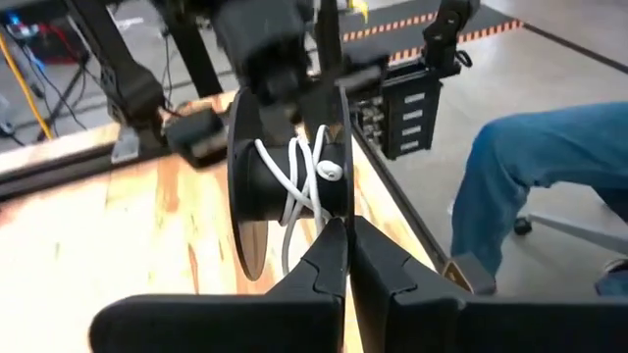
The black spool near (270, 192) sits 5 inches from the camera.
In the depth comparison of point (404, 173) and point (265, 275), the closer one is point (265, 275).
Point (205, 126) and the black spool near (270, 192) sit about 5 inches from each other.
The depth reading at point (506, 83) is 73 inches.
